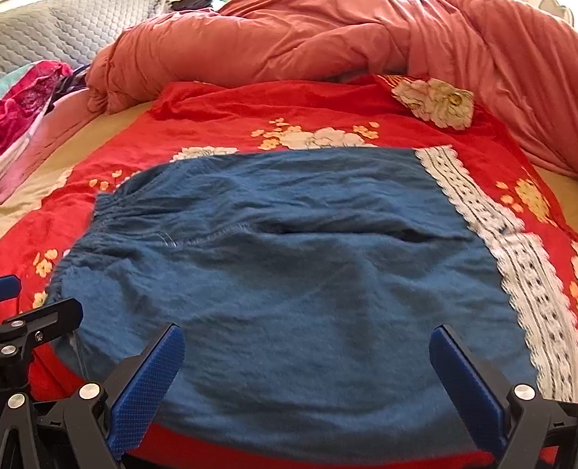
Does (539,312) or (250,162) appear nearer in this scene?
(539,312)

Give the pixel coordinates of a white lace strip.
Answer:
(517, 264)

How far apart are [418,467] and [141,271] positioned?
0.278m

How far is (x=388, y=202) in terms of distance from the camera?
31.9 centimetres

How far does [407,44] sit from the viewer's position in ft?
1.639

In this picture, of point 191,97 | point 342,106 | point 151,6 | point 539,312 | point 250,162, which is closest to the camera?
point 539,312

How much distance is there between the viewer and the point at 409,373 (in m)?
0.175

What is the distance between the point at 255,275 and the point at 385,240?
0.368 feet

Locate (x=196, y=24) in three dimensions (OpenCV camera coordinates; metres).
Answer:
(-0.239, -0.527, 0.603)

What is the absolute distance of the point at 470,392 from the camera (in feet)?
0.227

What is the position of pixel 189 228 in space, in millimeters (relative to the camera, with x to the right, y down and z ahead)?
(-101, -7, 297)

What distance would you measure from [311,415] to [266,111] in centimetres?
55.0

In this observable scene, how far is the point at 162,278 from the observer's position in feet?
0.817

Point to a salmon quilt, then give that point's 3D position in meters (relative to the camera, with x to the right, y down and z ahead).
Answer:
(409,37), at (0.238, -0.407, 0.490)

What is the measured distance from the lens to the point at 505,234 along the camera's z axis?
0.862 feet

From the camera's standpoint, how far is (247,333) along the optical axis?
209 millimetres

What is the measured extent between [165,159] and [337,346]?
40.5cm

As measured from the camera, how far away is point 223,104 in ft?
1.965

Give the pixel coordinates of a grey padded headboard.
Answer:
[13,42]

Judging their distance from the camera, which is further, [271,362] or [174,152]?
[174,152]
